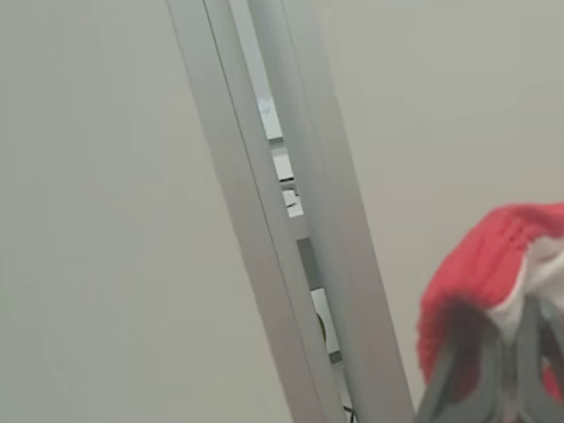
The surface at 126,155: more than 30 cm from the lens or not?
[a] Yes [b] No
[a] Yes
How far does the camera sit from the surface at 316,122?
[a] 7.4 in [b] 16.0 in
[b] 16.0 in
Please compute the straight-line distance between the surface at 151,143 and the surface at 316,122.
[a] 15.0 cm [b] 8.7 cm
[b] 8.7 cm
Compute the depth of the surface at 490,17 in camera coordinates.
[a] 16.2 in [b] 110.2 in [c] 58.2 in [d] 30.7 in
[a] 16.2 in
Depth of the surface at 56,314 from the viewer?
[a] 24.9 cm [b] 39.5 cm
[b] 39.5 cm
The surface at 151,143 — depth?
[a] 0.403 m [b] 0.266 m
[a] 0.403 m
